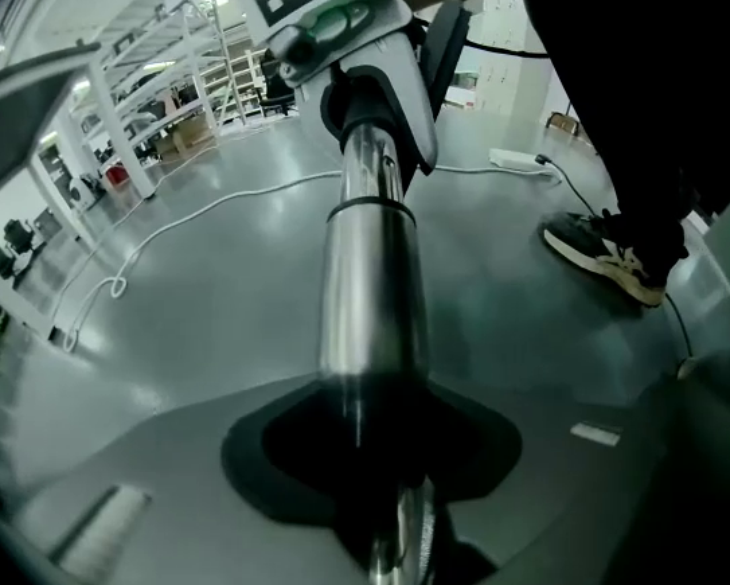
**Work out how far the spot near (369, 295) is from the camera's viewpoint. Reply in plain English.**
The estimated depth of the spot near (369, 295) from the camera is 9.6cm.

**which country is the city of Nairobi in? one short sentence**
Nairobi is in Kenya.

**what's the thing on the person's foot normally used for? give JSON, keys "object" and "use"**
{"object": "shoe", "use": "protecting and cushioning the foot when walking"}

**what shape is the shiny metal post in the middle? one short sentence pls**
It's a cylinder.

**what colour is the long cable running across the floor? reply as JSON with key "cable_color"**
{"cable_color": "white"}

